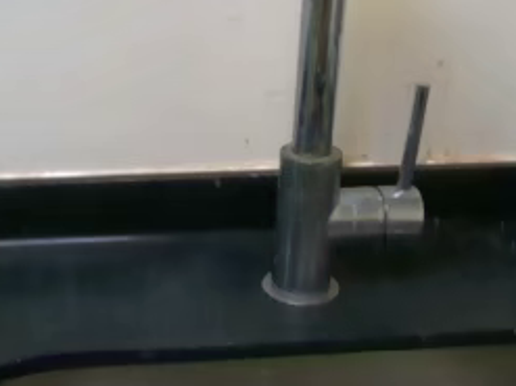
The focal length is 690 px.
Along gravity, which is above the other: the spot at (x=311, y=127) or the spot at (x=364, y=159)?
It's the spot at (x=311, y=127).
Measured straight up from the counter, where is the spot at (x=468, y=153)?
It's 1.8 in up.
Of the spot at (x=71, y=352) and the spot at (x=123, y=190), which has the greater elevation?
It's the spot at (x=123, y=190).
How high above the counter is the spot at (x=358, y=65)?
Its height is 4.5 in.
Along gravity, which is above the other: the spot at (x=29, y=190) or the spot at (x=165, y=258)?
It's the spot at (x=29, y=190).
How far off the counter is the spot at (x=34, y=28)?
Its height is 5.8 in.
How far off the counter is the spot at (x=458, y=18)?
It's 5.8 in up.
